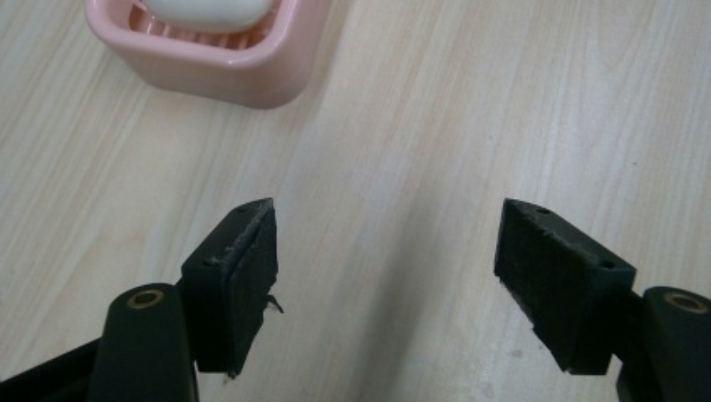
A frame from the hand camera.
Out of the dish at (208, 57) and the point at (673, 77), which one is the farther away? Measured from the camera, the farther of the dish at (208, 57) and the point at (673, 77) is the point at (673, 77).
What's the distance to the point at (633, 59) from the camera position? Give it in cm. The z-distance from the camera to the point at (633, 59) is 16.1 centimeters.
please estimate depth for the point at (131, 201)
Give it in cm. The camera's distance to the point at (131, 201) comes out to 15.9 centimeters.
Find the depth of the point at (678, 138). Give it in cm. Along the camera's viewing axis, the point at (678, 138) is 15.4 centimeters out.
